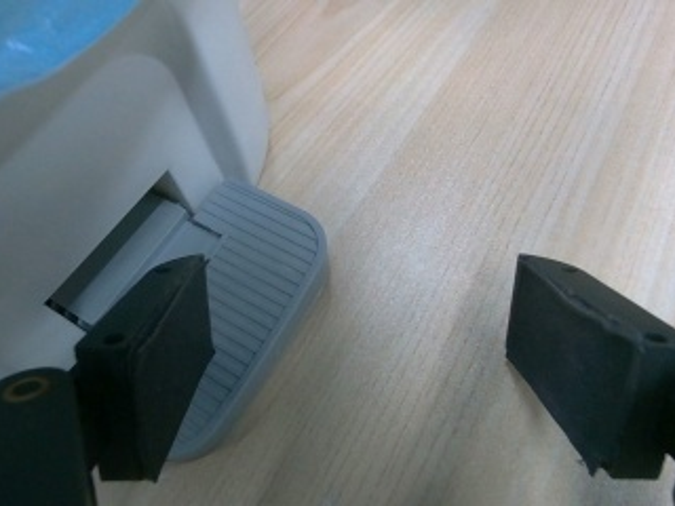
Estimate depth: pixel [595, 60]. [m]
0.162 meters
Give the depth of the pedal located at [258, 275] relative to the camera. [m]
0.116 meters
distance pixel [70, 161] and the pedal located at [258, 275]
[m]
0.049 meters
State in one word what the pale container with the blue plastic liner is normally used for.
Trash
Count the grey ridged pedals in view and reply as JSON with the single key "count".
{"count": 1}
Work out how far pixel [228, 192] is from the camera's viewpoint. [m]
0.127 meters
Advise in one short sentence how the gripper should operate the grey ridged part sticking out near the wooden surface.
Press down on its ridged top with closed fingers, using gentle, steady force.
